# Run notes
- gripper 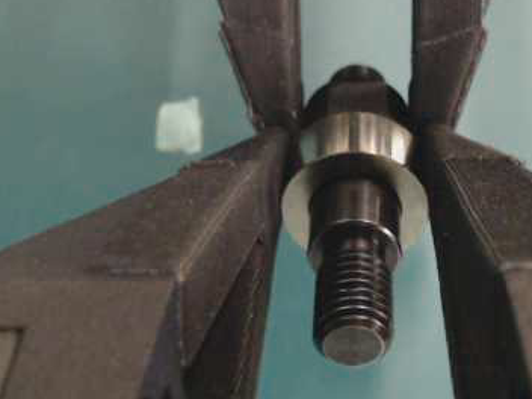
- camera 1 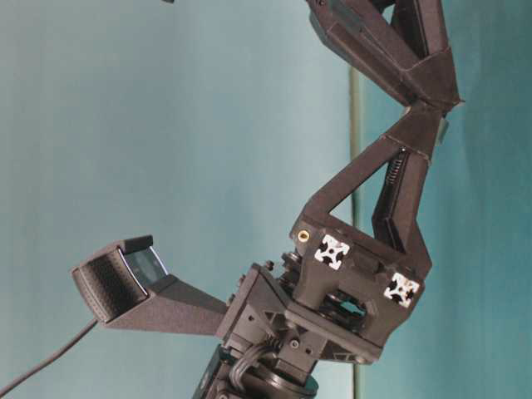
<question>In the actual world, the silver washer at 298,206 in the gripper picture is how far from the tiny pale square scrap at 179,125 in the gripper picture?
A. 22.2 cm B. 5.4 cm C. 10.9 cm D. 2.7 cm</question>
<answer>C</answer>
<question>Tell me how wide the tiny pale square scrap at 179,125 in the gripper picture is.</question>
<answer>1.3 cm</answer>
